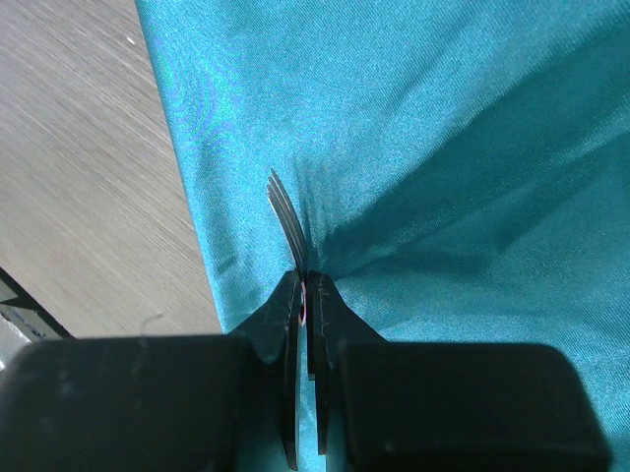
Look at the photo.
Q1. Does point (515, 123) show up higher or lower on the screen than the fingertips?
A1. higher

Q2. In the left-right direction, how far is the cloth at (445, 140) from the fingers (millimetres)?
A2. right 38 millimetres

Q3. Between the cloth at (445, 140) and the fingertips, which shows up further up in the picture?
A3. the cloth at (445, 140)

